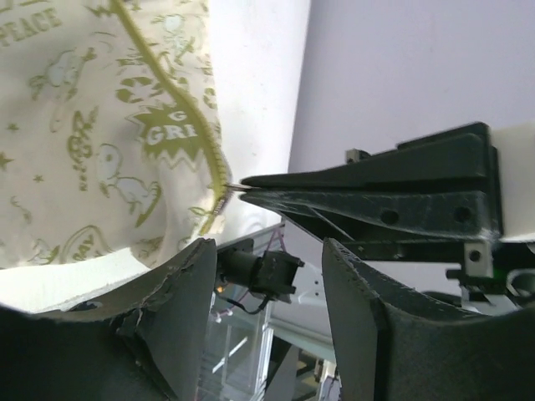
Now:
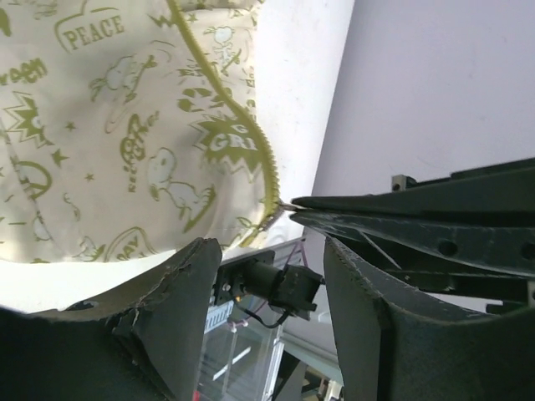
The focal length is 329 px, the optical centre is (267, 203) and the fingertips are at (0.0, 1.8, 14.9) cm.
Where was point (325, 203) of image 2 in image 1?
[271, 181]
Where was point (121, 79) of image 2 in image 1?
[63, 75]
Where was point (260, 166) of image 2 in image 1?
[201, 152]
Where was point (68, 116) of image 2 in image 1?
[8, 117]
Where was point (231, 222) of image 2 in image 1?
[184, 214]
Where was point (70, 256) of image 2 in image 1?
[24, 260]
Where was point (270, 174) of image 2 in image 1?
[214, 157]
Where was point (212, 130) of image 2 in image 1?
[148, 123]
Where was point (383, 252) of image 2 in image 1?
[335, 226]
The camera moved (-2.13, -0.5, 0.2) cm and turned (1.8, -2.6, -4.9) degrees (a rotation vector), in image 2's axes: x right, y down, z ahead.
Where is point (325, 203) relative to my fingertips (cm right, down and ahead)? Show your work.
In image 1: (271, 181)
Lens distortion: small
With the camera's turn undone = (271, 181) rotated by (-1.8, 2.6, 4.9) degrees = (287, 192)
Disparity in x = 287 − 325 = -38 px
Pixels from centre = 287 − 267 = 20 px
Depth = (focal length × move right − pixels from centre × move ahead) / disparity = (329 × (-2.13) − 20 × 0.2) / (-38) = (-700.77 − 4) / (-38) = -704.77 / (-38) = 18.5 cm
Right of the camera = (x − centre x) × depth / focal length = (325 − 267) × 18.5 / 329 = 3.3 cm
Down from the camera = (y − centre y) × depth / focal length = (203 − 203) × 18.5 / 329 = 0.0 cm
Offset = (right, down, depth) − fingertips = (3.3, 0.0, 18.5) − (0.0, 1.8, 14.9) = (3.3, -1.8, 3.6) cm
If I closed now, would that point be between the fingertips? no
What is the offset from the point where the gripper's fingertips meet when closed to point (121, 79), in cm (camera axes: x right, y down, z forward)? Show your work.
In image 1: (63, 75)
Lens distortion: small
With the camera's turn undone = (63, 75) rotated by (-1.8, 2.6, 4.9) degrees = (96, 74)
Disparity in x = 96 − 121 = -25 px
Pixels from centre = 96 − 267 = -171 px
Depth = (focal length × move right − pixels from centre × move ahead) / disparity = (329 × (-2.13) − (-171) × 0.2) / (-25) = (-700.77 − (-34.2)) / (-25) = -666.57 / (-25) = 26.7 cm
Right of the camera ≈ -12.0 cm
Down from the camera ≈ -10.2 cm
Offset = (right, down, depth) − fingertips = (-12.0, -10.2, 26.7) − (0.0, 1.8, 14.9) = (-12.0, -12.0, 11.8) cm
If I closed now, would that point be between the fingertips? no
